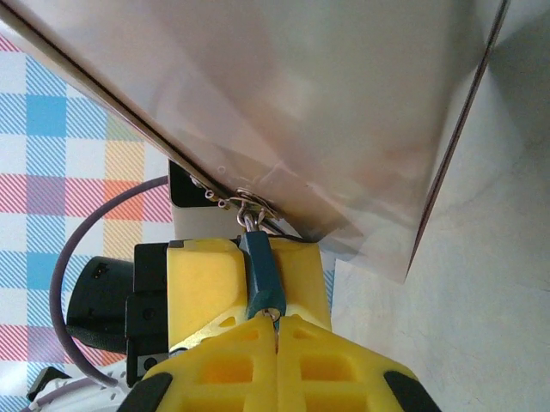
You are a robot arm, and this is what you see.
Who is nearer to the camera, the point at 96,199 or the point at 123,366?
The point at 123,366

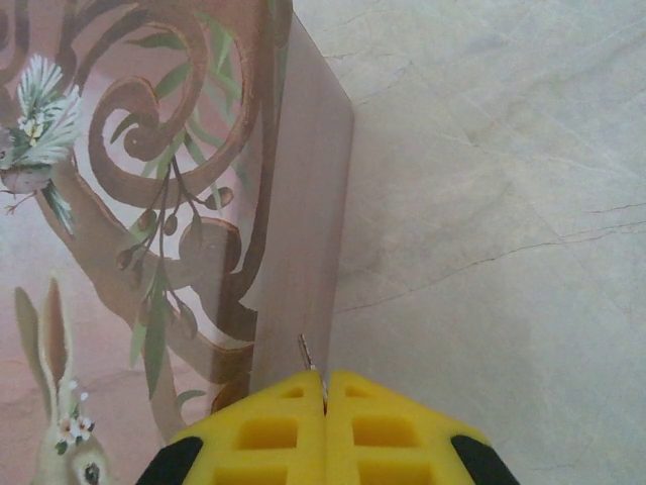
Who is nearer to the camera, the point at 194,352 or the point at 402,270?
The point at 194,352

